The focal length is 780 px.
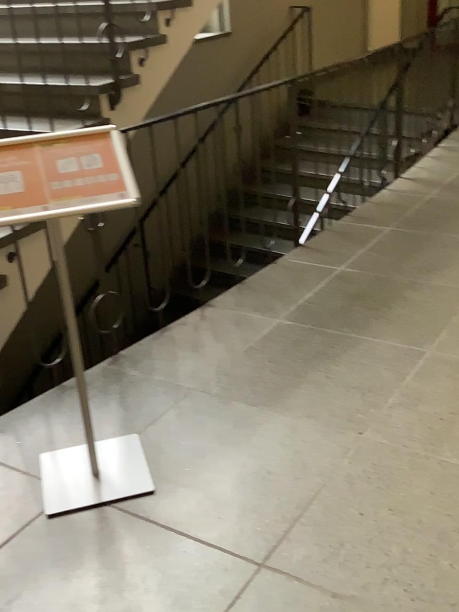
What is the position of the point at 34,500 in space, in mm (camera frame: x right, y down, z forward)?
(-596, 594, 2394)

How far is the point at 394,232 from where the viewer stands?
437 cm

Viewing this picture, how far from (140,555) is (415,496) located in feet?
2.66

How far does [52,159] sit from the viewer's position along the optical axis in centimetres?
210

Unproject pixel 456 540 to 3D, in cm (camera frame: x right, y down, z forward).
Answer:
(61, 63, 212)

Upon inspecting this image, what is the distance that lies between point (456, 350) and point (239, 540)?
4.43 ft

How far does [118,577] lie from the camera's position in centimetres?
207

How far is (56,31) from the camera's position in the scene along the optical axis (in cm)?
451

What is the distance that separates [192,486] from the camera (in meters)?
2.42

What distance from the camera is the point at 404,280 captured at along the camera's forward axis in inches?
148

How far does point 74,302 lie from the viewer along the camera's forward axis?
3.07 m

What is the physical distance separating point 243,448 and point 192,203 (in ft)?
4.59

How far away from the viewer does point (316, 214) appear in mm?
4530

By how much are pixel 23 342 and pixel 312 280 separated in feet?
4.64

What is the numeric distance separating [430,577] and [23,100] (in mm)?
3190

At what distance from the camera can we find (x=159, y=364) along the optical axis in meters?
3.13

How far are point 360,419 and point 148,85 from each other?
7.42ft

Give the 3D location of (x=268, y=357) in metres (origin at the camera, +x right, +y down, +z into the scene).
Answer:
(0.16, 0.21, 3.14)
